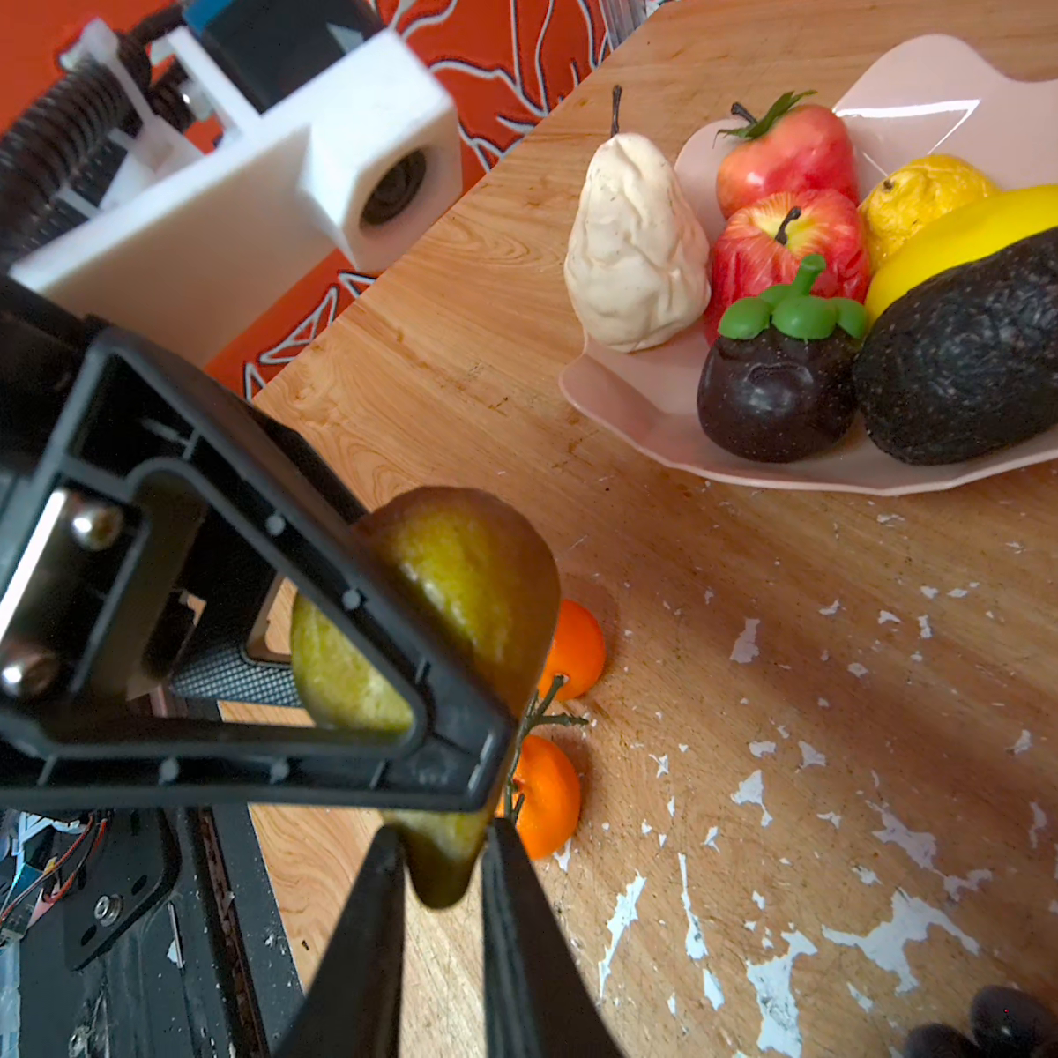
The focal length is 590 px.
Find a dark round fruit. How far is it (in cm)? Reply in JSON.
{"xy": [774, 402], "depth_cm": 22.6}
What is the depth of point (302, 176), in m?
0.11
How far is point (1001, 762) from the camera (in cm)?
18.8
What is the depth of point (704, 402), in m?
0.25
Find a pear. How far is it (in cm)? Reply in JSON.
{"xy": [638, 288], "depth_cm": 26.4}
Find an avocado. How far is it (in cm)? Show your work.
Location: (991, 346)
Edge pixels: (981, 259), (1049, 427)
Apparent size = √((1049 − 981)² + (427 − 259)²) = 181 px
True size ≈ 5.1 cm
Depth = focal length × true size / apparent size = 590 × 5.1 / 181 = 16.6 cm
